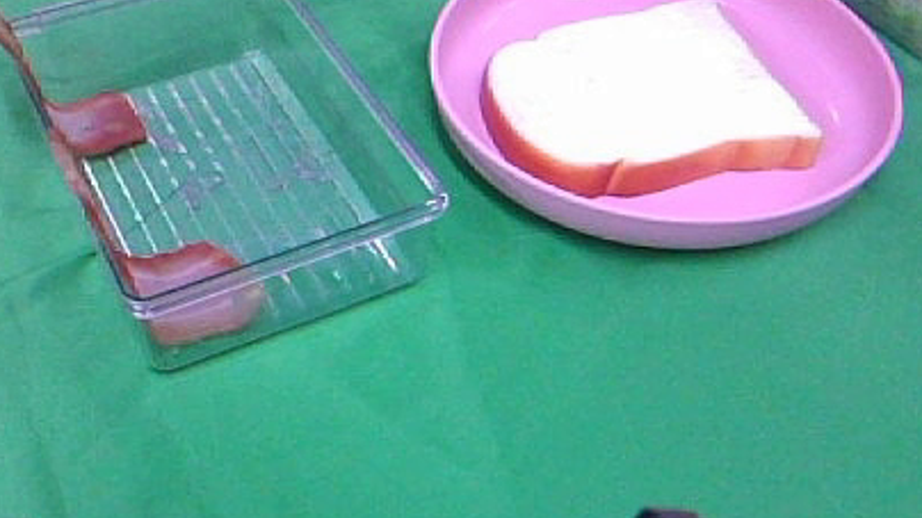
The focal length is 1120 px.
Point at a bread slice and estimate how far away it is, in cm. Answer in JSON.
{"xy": [649, 99], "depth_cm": 50.8}
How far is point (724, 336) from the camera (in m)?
0.453
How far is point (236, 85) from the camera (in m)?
0.556
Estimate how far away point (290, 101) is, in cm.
54.6
